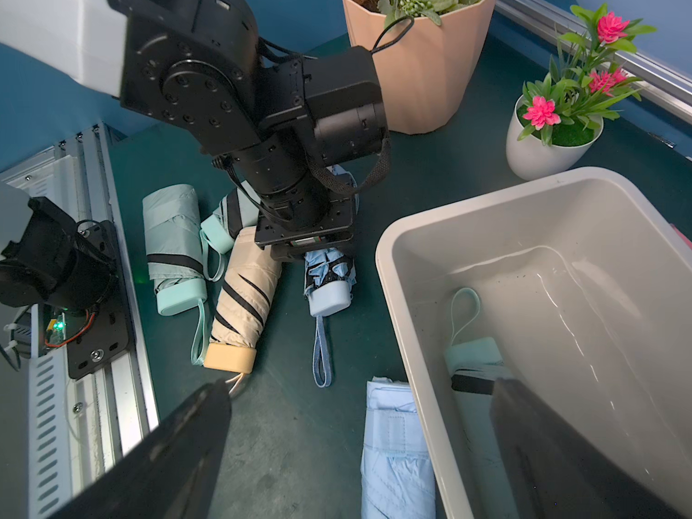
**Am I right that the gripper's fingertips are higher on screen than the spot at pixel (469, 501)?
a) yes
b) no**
a

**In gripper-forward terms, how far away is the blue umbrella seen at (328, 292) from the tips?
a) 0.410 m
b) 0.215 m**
b

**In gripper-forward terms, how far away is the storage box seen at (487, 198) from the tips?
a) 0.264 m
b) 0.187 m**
b

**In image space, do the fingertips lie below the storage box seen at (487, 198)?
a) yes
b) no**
a

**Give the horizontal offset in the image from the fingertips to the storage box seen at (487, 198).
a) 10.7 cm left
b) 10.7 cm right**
b

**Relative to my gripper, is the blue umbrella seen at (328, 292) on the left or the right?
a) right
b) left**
b

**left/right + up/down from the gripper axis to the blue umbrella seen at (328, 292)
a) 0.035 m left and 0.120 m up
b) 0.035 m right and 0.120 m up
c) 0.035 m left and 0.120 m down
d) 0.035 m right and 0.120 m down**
c

